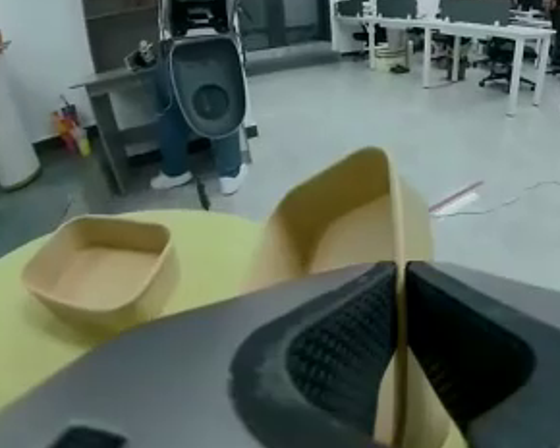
Assess if point (365, 4) is at a larger distance from the camera than point (267, 8). Format: JSON
Answer: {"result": false}
Is point (418, 89) nearer to the point the photo was taken from than point (138, 184)? Format: JSON
Answer: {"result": false}
Give me the depth of point (559, 219). (in metres) Format: JSON
Answer: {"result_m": 0.99}
What distance is point (136, 66) from the camera at in metres? Format: JSON
Answer: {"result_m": 1.50}
What's the z-distance of point (367, 112) from the camera in metres? Format: JSON
Answer: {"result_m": 2.32}
